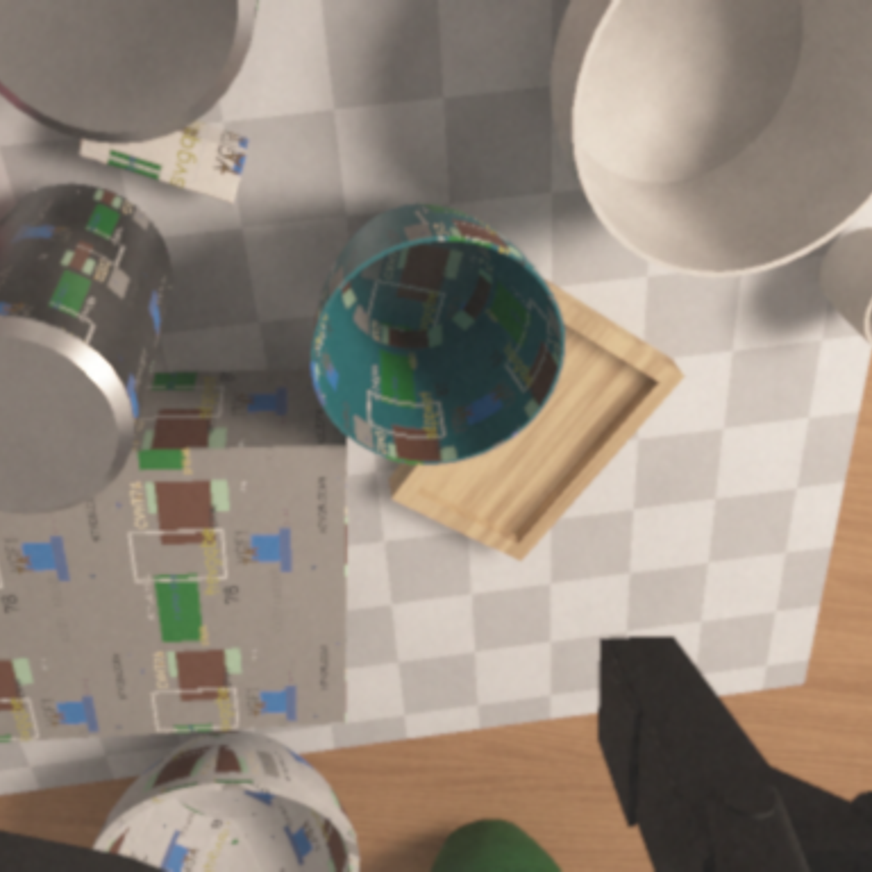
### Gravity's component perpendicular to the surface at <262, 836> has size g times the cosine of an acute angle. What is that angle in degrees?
Approx. 53°

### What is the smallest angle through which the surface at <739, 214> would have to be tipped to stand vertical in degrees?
Approx. 9°

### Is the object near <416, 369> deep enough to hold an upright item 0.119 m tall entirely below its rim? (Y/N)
N

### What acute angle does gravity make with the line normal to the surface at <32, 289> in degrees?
Approx. 90°

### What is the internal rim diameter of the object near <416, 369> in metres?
Approx. 0.084 m

